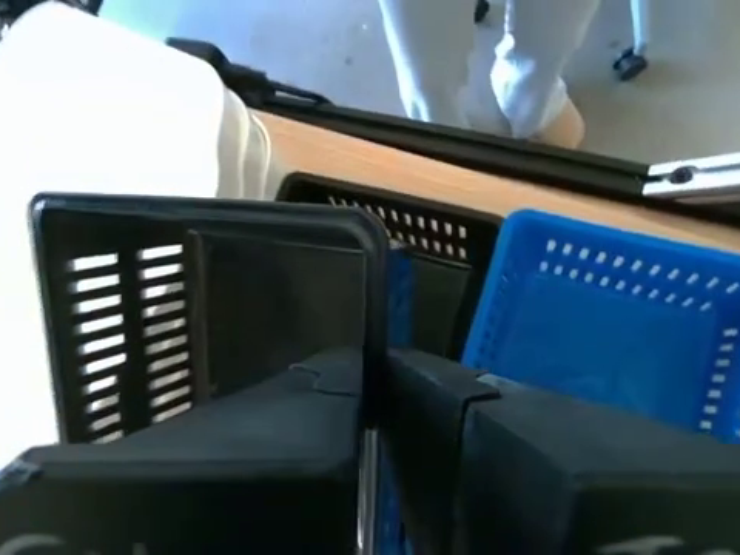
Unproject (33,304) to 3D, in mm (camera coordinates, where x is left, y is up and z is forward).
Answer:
(182, -14, 254)

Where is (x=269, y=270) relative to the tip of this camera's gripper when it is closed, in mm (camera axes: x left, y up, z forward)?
(32, 22, 40)

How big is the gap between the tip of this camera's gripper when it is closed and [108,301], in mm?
87

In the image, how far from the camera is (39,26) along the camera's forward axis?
259mm

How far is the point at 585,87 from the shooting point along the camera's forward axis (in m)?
1.08

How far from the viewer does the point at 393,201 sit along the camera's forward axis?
0.26 m

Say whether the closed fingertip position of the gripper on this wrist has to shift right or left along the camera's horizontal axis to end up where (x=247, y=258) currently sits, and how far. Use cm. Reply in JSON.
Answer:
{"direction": "left", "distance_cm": 3.9}

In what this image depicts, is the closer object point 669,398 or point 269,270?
point 269,270

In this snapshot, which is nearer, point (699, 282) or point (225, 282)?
point (225, 282)

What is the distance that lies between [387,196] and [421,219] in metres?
0.02

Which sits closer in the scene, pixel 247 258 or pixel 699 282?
pixel 247 258

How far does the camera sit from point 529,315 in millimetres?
267

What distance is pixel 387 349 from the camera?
0.311 feet

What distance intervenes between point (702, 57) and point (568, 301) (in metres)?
1.04

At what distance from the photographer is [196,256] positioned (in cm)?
15.9

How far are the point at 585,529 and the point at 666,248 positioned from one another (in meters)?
0.20

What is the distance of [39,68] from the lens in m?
0.26

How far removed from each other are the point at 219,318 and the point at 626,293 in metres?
0.20

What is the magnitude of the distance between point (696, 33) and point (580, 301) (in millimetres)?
1070

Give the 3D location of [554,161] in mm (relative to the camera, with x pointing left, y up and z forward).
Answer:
(-117, 75, 331)

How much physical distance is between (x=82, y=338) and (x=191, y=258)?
4.0 centimetres

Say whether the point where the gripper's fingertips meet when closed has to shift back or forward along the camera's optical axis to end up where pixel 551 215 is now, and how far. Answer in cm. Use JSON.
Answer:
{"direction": "forward", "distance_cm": 11.1}

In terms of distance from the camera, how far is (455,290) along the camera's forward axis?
11.10 inches

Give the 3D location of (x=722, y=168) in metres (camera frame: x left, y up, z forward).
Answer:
(-0.189, 0.059, 0.284)

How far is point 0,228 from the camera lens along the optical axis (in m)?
0.25

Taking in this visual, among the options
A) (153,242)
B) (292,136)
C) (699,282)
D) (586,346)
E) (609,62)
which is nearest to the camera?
(153,242)

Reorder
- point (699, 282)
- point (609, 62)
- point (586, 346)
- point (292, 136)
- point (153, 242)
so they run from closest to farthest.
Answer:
point (153, 242) → point (699, 282) → point (586, 346) → point (292, 136) → point (609, 62)
